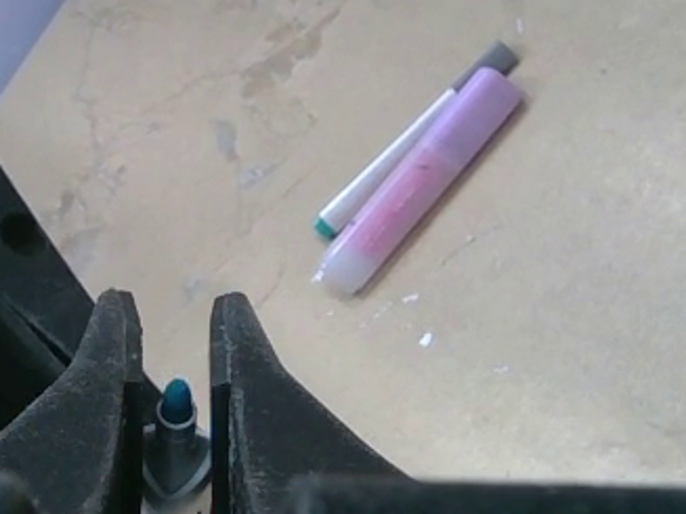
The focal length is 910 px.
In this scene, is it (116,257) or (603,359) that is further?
(116,257)

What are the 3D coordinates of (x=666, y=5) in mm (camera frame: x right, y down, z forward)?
(133, -106, 401)

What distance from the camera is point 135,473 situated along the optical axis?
0.248 feet

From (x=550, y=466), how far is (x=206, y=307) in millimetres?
203

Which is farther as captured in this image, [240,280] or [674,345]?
[240,280]

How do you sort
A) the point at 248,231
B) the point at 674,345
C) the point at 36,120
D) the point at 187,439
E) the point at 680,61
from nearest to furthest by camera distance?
the point at 187,439
the point at 674,345
the point at 680,61
the point at 248,231
the point at 36,120

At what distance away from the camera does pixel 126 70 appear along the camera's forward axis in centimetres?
62.2

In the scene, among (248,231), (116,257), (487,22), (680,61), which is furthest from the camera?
(116,257)

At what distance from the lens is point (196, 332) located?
4.69 inches

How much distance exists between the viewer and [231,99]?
54.1cm

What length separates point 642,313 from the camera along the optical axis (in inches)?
13.94

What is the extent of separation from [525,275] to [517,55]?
4.43 inches

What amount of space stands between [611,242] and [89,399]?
308 millimetres

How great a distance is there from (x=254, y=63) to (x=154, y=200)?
10.3 cm

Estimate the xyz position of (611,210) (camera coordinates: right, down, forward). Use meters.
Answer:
(0.103, -0.019, 0.377)

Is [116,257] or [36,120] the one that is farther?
[36,120]

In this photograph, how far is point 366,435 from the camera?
39.7cm

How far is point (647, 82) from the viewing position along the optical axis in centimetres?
39.1

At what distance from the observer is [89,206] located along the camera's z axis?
22.82 inches

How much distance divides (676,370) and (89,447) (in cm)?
29.3

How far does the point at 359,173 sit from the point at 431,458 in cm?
15.0

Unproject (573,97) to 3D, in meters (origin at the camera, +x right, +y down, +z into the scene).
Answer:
(0.097, -0.069, 0.408)

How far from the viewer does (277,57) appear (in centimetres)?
53.3
